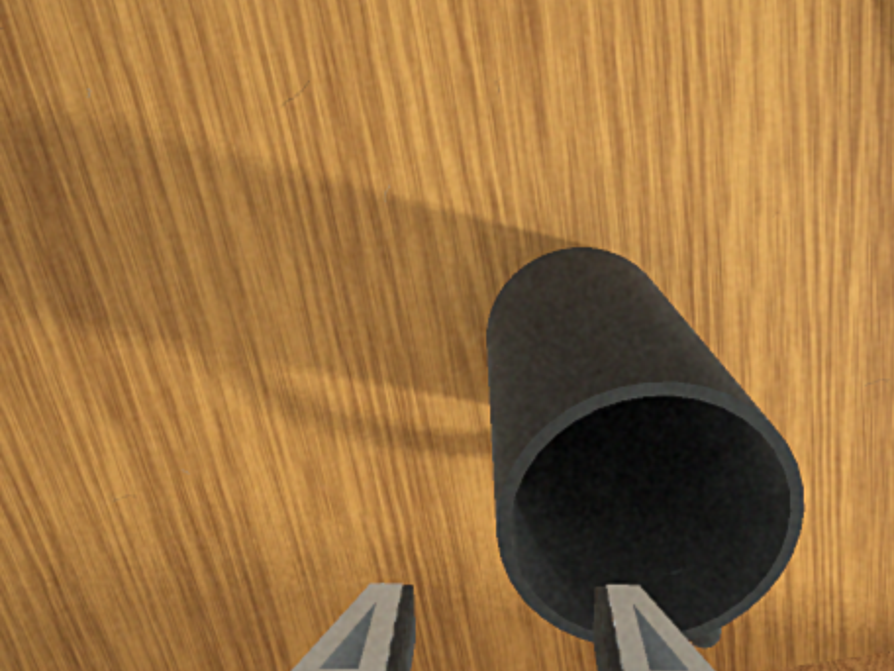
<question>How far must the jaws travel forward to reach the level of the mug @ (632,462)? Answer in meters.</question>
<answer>approximately 0.116 m</answer>
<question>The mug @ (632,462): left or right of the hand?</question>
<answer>right</answer>
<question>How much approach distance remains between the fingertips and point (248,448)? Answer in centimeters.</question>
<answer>approximately 15.2 cm</answer>
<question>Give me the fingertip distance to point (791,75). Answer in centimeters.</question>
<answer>approximately 20.0 cm</answer>
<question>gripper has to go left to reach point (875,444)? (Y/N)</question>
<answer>N</answer>
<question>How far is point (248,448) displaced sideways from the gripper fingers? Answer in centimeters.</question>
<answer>9.6 cm to the left</answer>
